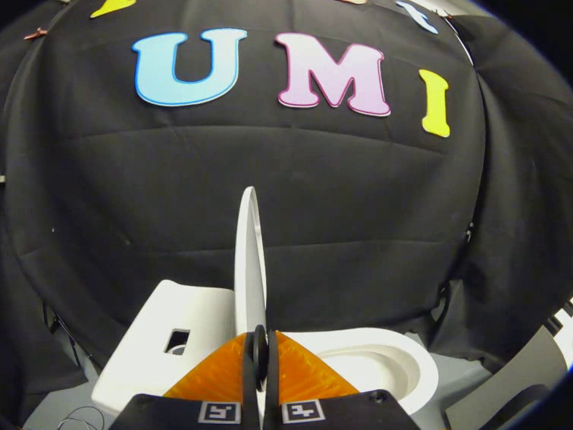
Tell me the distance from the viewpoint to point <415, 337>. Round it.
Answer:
about 101 centimeters
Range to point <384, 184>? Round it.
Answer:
about 76 centimeters
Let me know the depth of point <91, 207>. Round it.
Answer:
about 55 centimeters
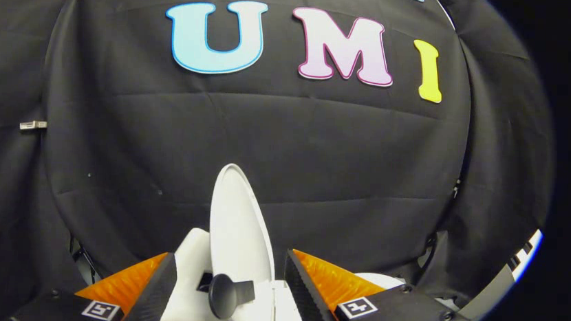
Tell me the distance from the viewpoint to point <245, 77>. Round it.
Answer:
about 63 centimeters
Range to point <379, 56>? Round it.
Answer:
about 69 centimeters
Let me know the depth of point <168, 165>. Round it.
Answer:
about 63 centimeters
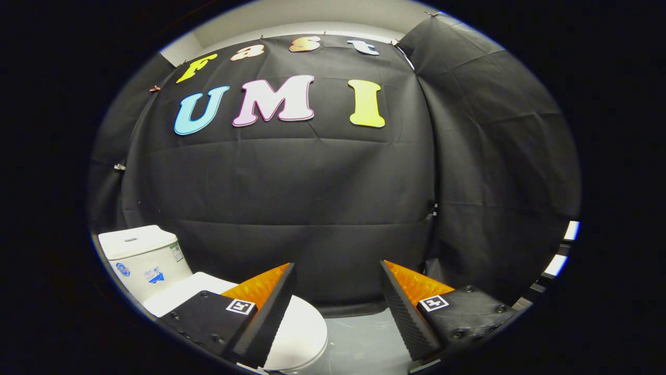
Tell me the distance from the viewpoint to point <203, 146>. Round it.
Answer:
about 55 centimeters
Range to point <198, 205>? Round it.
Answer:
about 54 centimeters
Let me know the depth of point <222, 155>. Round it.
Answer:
about 57 centimeters
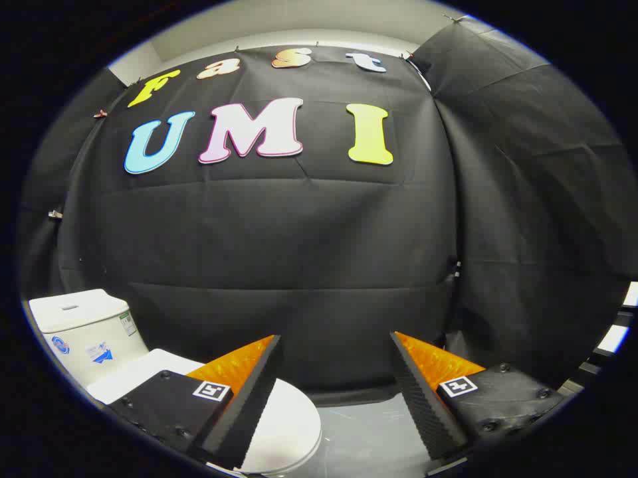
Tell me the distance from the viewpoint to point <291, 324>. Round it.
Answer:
about 61 centimeters
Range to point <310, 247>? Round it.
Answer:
about 64 centimeters
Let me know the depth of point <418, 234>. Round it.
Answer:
about 67 centimeters
